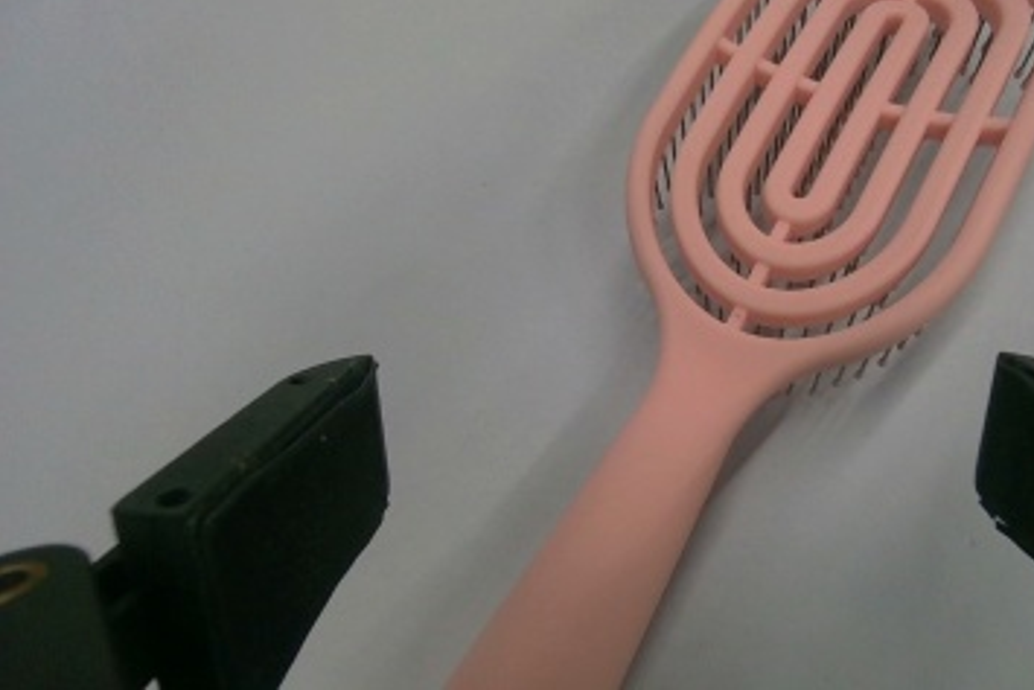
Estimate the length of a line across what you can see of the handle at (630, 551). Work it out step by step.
Actual size ≈ 2.1 cm
Endpoints: (568, 511), (668, 576)
Size in pixels = √((668 - 568)² + (576 - 511)²) = 119 px
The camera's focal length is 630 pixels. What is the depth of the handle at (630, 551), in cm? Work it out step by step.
Distance from the camera = focal length · actual size / size in pixels = 630 · 2.1 / 119 = 11.1 cm
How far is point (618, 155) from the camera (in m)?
0.173
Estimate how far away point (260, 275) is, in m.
0.172
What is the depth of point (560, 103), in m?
0.181
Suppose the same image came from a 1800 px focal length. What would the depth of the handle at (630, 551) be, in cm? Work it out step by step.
Distance from the camera = focal length · actual size / size in pixels = 1800 · 2.1 / 119 = 31.8 cm
